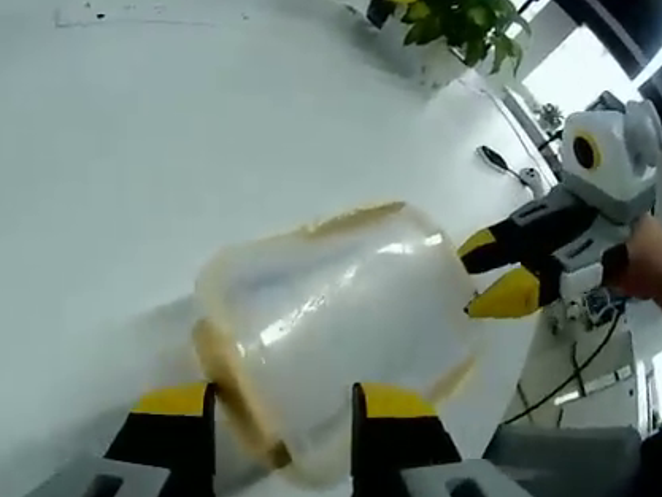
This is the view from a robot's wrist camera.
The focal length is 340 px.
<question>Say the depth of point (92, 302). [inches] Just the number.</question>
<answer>5.8</answer>
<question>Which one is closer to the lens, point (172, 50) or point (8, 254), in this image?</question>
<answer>point (8, 254)</answer>
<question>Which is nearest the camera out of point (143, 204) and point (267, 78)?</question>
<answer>point (143, 204)</answer>
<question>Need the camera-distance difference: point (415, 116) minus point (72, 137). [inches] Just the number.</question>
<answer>13.9</answer>
